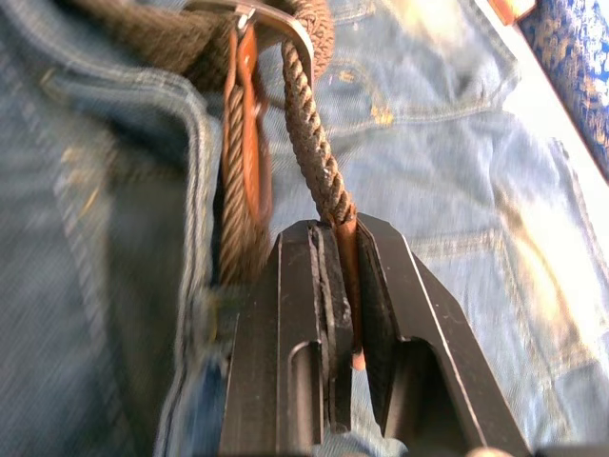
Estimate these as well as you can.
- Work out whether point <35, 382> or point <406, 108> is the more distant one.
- Point <406, 108>.
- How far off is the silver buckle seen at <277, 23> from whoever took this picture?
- 104 mm.
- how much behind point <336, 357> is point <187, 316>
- 32 mm.
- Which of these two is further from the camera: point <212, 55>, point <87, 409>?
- Point <212, 55>.
